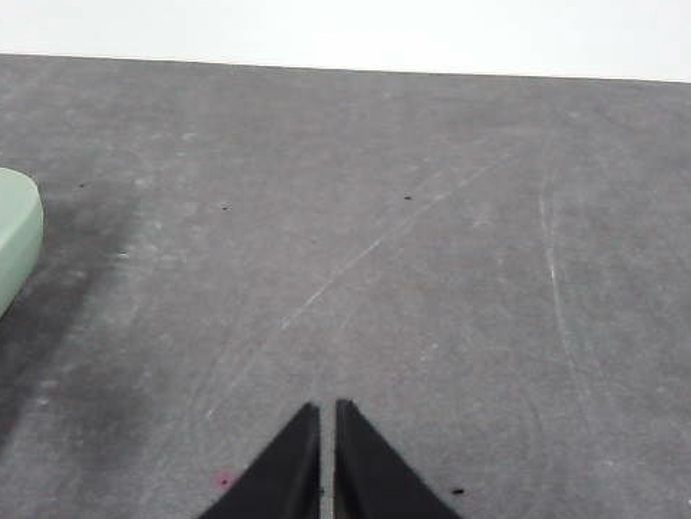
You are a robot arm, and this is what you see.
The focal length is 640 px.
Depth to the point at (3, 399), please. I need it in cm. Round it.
27
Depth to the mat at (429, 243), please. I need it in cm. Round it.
40
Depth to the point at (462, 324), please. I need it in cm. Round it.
34
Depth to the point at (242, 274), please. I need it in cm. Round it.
36
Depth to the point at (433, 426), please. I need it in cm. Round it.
28
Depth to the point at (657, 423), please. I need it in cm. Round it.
29
